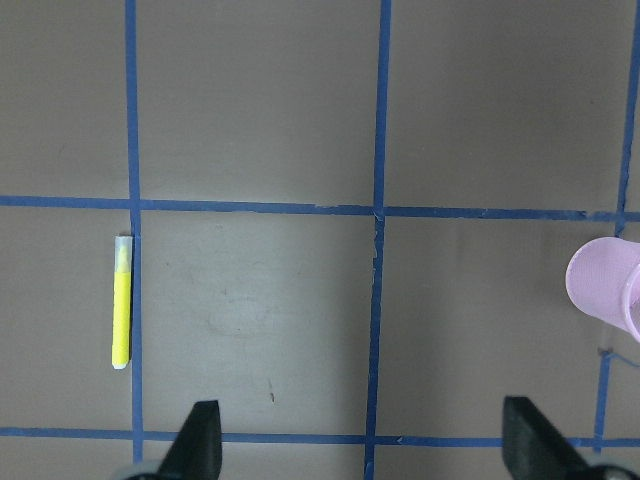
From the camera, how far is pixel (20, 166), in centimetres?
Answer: Maybe 45.0 cm.
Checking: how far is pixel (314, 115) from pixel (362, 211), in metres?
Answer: Roughly 0.104 m.
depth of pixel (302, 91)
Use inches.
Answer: 17.5 in, roughly.
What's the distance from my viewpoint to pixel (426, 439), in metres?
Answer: That's 0.485 m.
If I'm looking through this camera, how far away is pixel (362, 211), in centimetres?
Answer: About 45.8 cm from the camera.
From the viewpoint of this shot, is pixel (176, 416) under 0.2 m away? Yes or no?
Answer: no
